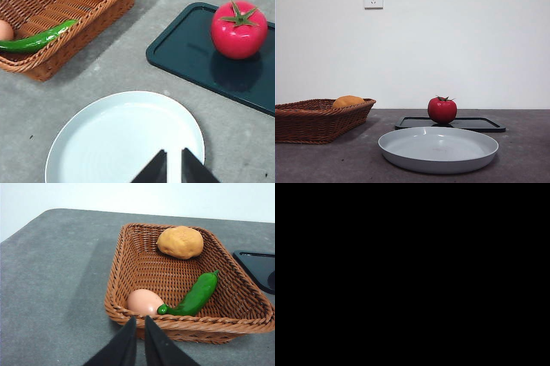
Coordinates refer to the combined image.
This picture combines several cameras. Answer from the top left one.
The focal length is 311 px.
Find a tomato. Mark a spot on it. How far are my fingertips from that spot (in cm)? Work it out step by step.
Where the fingertips would meet: pixel (175, 159), depth ≈ 12.3 cm
Tomato: pixel (238, 29), depth ≈ 41.5 cm
Ahead = object depth - fingertip depth = 41.5 - 12.3 = 29.2 cm
Right of the fingertips ≈ 8.7 cm
Down from the fingertips ≈ -10.3 cm
Distance = √(ahead² + right² + down²) = √(29.2² + 8.7² + (-10.3)²) = 32.2 cm
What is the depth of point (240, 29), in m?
0.414
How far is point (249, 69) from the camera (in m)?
0.446
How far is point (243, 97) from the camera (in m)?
0.414
